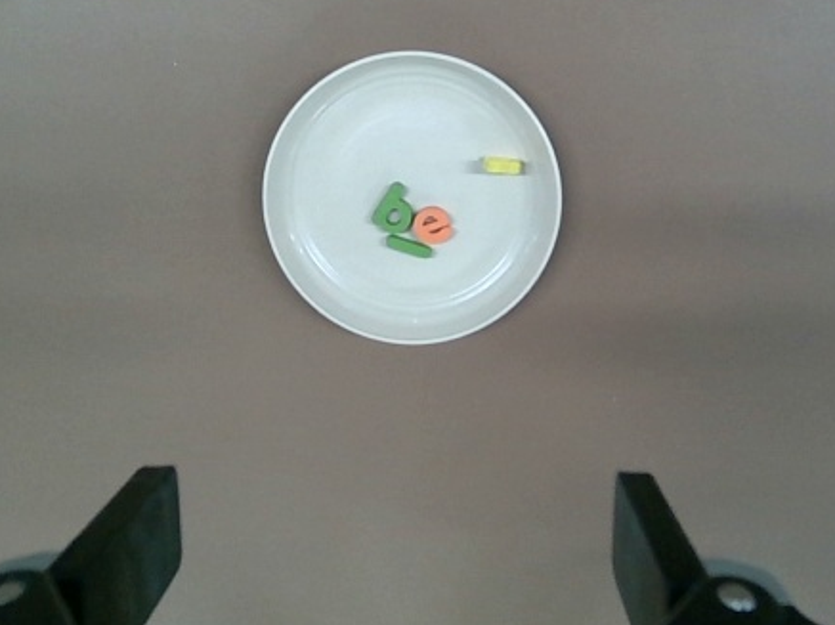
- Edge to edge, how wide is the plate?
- ~7.7 inches.
